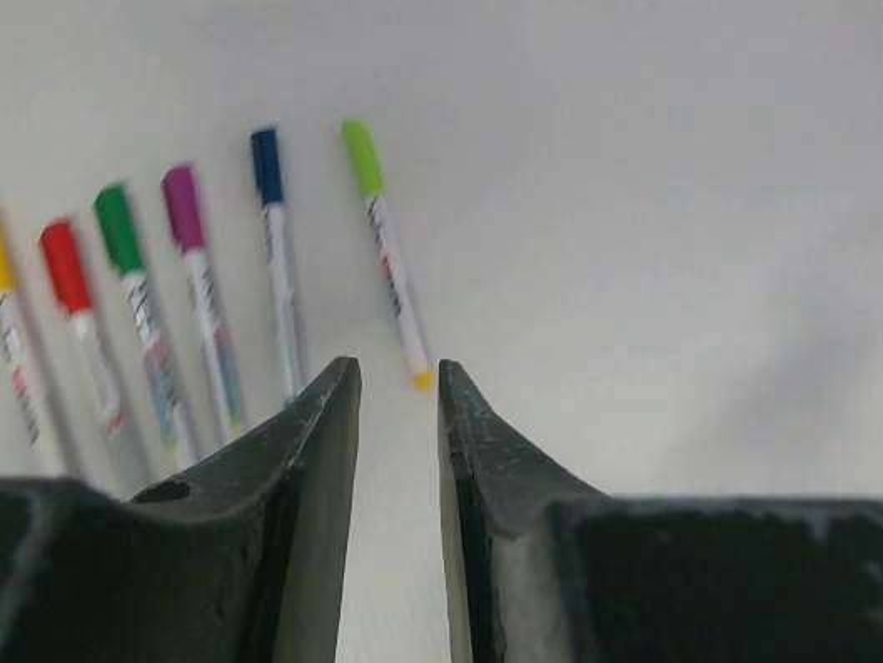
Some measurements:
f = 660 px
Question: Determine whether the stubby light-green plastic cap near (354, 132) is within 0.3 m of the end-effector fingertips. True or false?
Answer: True

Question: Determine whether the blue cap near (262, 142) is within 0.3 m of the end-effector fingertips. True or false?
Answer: True

